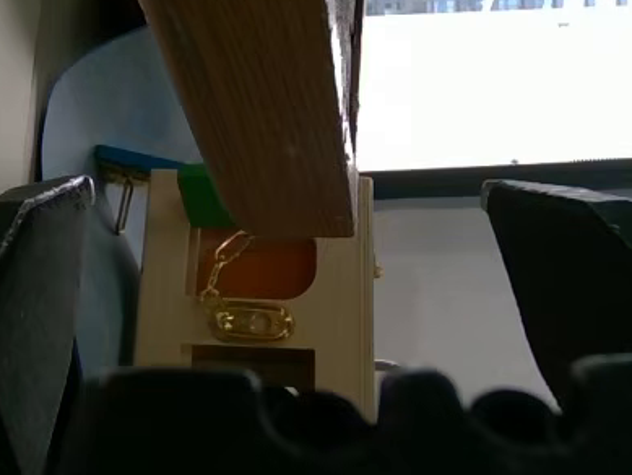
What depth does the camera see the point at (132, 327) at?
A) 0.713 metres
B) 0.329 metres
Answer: B
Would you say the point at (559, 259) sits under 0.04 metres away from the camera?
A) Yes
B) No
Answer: B
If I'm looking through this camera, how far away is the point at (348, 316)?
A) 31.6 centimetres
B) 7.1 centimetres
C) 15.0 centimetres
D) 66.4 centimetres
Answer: A
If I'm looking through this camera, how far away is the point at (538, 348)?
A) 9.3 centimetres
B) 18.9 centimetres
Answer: A
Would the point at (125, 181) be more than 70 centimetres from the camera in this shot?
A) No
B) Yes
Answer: A
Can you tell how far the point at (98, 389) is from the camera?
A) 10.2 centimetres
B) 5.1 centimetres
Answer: B
